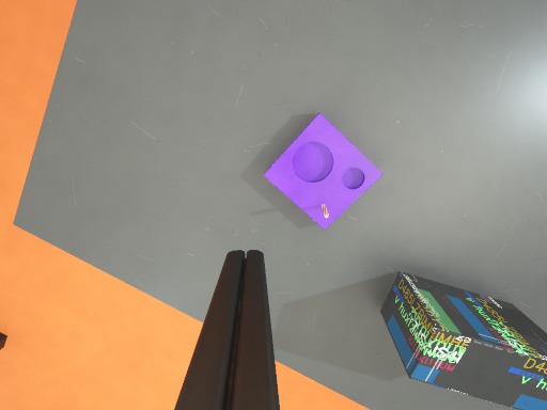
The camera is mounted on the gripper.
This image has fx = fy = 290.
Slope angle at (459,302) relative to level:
90°
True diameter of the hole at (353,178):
2.3 cm
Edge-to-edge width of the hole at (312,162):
4.3 cm
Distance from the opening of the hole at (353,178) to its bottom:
0.8 cm
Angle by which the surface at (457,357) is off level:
0°
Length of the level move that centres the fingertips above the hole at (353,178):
7.8 cm
